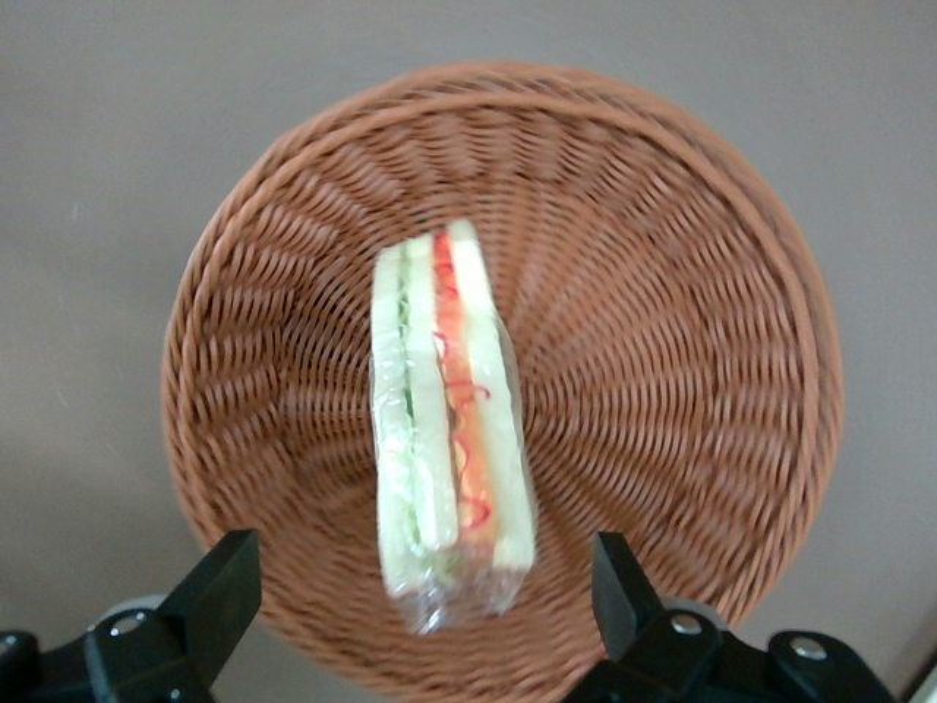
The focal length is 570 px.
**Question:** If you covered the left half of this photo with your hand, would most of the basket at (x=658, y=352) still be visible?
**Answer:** yes

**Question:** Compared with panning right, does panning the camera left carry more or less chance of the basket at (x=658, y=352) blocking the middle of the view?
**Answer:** less

